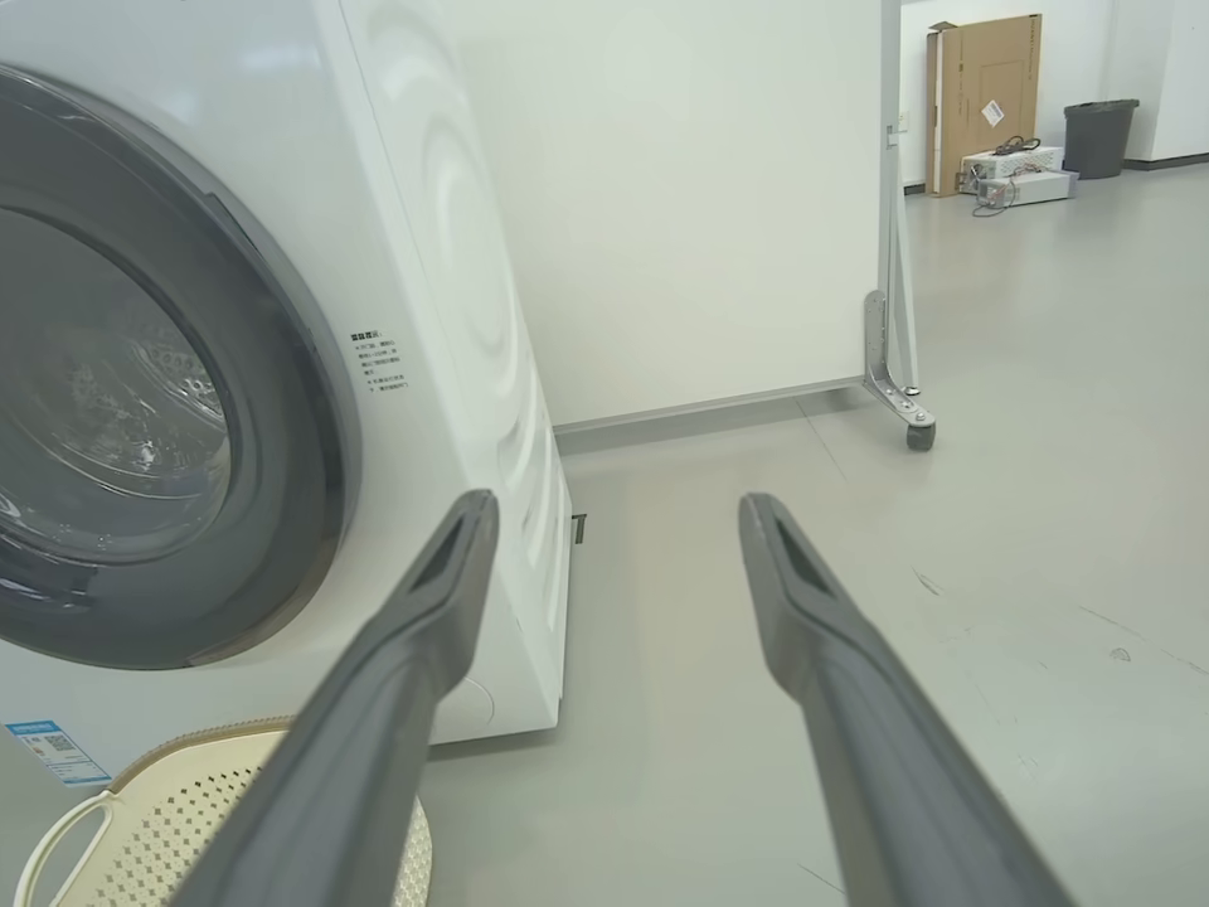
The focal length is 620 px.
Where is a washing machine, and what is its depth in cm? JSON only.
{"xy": [166, 373], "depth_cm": 45.9}
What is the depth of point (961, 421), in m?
1.022
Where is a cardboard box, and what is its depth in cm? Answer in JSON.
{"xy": [982, 58], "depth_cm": 240.7}
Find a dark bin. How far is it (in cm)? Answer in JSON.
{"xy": [1095, 121], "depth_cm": 229.2}
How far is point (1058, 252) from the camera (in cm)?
169.4
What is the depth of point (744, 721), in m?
0.612
